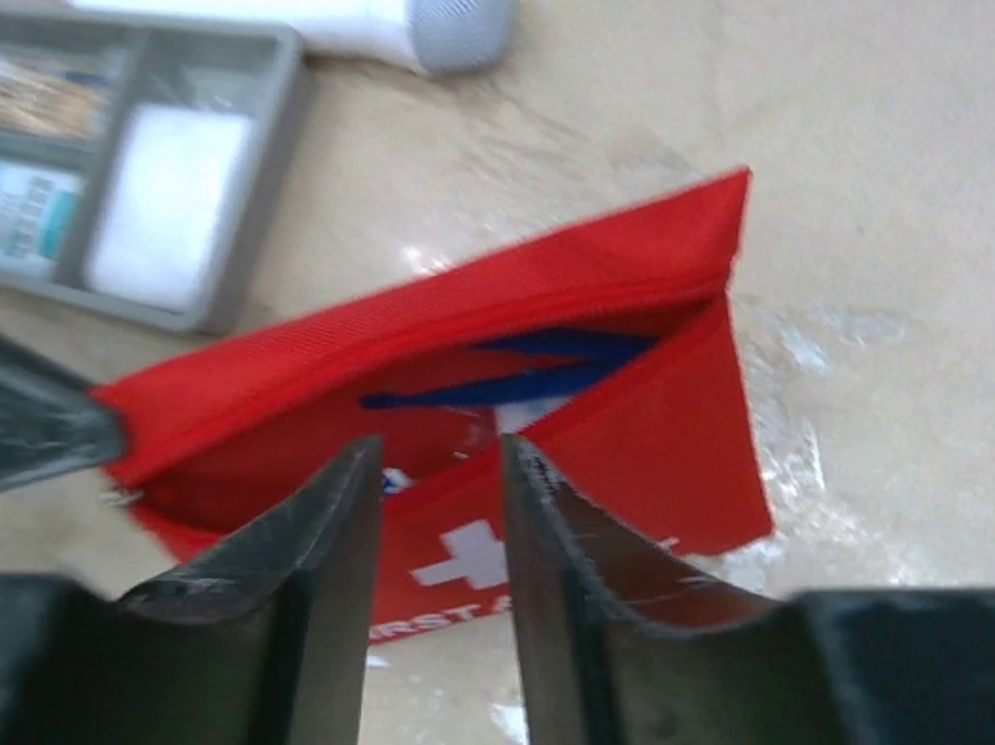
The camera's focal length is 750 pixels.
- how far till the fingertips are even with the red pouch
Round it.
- 3 centimetres.
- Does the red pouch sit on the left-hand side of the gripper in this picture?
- Yes.
